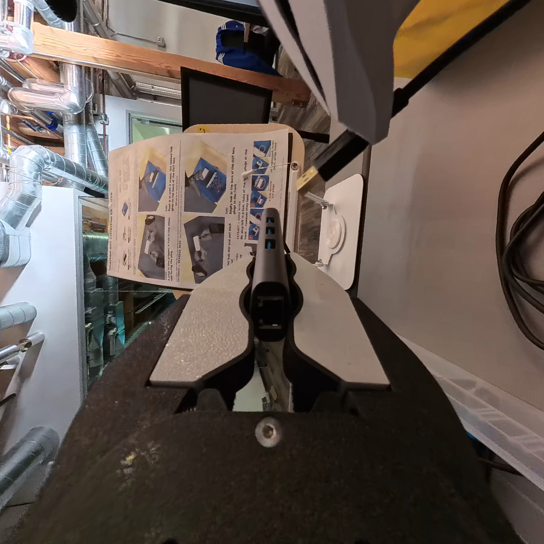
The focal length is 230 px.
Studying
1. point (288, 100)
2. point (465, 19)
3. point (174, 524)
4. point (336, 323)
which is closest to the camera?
point (174, 524)

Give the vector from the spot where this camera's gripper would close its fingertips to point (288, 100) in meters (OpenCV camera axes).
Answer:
(0.193, -2.013, 2.541)

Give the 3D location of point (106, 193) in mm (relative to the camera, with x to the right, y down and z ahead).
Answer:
(-2192, -1044, 3032)

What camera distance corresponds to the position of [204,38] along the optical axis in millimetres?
4003

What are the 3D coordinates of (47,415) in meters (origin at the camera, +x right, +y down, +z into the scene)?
(-2.381, 1.523, 2.417)

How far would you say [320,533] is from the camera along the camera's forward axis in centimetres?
3.7

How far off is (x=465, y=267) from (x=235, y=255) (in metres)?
0.326

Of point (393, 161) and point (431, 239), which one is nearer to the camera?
point (431, 239)

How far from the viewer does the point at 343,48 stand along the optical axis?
0.208 ft

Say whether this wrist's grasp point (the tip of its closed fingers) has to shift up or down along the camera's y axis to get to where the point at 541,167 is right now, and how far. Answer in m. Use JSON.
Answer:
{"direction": "up", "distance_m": 0.077}

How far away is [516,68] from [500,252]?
0.542 feet

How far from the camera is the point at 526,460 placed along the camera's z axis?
119 mm

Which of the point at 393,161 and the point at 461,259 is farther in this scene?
the point at 393,161

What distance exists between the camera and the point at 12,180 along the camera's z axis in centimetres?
198.0

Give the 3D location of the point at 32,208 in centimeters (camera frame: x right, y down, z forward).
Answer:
(-220.8, -58.6, 210.1)

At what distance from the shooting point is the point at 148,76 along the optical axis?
2402mm

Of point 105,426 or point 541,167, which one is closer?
point 105,426

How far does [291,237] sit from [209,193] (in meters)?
0.172

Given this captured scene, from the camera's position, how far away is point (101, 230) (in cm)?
375.7

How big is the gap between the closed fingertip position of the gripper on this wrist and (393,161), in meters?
0.321

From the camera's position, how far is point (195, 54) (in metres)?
4.028

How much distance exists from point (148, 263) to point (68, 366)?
2903 mm

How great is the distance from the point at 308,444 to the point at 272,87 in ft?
10.705

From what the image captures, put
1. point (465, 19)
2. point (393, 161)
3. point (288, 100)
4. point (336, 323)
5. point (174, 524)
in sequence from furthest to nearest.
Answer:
point (288, 100) > point (393, 161) > point (465, 19) > point (336, 323) > point (174, 524)

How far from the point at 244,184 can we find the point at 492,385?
41.2 cm

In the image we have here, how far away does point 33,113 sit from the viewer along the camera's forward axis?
2.473 metres

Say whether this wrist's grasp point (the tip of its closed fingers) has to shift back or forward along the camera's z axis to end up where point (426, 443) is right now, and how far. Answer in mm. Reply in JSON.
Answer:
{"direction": "back", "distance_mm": 93}
